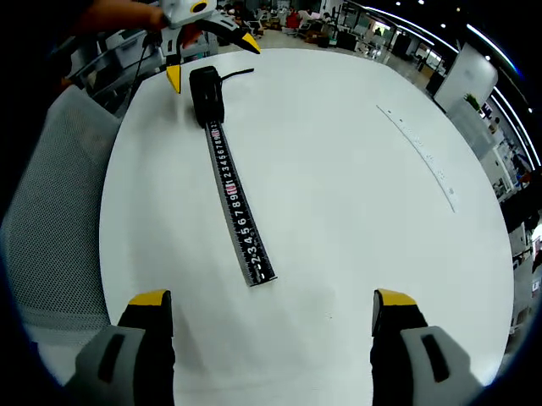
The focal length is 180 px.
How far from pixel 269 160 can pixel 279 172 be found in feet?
0.07

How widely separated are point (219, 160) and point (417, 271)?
29.4 cm

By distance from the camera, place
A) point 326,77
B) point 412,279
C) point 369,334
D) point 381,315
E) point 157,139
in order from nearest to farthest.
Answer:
point 381,315, point 369,334, point 412,279, point 157,139, point 326,77

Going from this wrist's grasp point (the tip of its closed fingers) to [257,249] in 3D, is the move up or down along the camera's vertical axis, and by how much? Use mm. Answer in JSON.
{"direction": "up", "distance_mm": 24}

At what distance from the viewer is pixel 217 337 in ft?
0.44

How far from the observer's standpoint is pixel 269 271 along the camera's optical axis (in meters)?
0.15

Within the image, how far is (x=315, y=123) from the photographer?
0.26 metres

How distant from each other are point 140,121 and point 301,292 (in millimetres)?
410

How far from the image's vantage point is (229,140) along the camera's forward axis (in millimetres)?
233

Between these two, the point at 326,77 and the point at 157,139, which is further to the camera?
the point at 326,77

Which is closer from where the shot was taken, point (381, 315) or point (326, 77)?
point (381, 315)

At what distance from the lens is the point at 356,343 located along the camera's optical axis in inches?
5.29

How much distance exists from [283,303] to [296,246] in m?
0.06

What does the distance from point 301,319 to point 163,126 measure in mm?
351

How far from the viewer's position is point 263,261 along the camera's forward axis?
6.13 inches

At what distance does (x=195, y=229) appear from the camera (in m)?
0.18

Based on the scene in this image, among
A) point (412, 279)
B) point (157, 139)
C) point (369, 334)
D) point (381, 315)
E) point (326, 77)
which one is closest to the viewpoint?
point (381, 315)

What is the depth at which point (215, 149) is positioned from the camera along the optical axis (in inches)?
8.45

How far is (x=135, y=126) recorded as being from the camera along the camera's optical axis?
9.97 inches

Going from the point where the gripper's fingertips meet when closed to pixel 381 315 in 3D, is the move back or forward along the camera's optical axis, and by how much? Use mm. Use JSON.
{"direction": "back", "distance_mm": 54}

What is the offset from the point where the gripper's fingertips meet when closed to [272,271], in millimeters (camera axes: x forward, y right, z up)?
(26, -5, 6)

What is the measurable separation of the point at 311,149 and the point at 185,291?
231 mm

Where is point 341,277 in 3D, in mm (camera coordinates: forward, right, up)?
(166, 70, -71)

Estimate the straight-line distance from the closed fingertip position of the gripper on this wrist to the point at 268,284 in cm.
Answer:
3.7

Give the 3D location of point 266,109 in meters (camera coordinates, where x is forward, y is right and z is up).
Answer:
(0.268, -0.012, 0.167)

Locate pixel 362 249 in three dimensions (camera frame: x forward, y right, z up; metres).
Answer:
(0.179, 0.100, -0.046)

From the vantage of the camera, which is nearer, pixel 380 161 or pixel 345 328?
pixel 345 328
